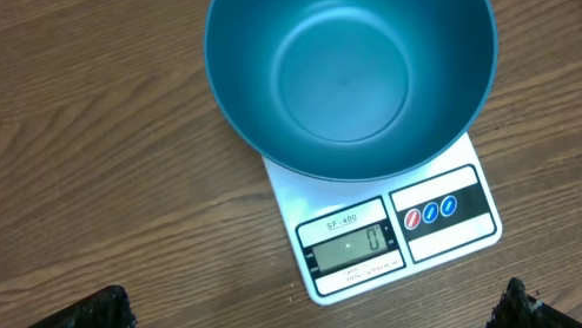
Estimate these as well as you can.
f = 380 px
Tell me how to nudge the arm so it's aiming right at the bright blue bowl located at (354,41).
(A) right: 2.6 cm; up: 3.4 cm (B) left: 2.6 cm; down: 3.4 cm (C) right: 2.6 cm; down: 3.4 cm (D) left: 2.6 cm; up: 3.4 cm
A

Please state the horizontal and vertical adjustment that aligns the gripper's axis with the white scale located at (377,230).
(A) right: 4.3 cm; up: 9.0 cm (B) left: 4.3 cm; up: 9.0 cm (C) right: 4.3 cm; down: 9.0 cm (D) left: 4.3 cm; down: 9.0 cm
C

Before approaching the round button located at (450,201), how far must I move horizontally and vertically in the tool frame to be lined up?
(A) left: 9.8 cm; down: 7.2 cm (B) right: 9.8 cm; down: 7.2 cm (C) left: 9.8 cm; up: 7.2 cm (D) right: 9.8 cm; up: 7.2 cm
B

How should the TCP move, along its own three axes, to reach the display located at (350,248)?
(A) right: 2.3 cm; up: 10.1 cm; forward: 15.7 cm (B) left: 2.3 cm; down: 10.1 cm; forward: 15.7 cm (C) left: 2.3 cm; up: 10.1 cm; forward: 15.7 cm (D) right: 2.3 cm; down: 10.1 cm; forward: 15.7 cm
D

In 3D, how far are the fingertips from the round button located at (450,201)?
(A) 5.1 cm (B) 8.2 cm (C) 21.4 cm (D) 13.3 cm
C

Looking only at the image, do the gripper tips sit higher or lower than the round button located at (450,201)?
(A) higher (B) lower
B

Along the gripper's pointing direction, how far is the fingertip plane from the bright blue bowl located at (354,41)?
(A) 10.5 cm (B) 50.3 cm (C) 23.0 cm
C

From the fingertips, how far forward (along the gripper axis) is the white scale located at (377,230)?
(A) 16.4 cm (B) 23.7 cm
A

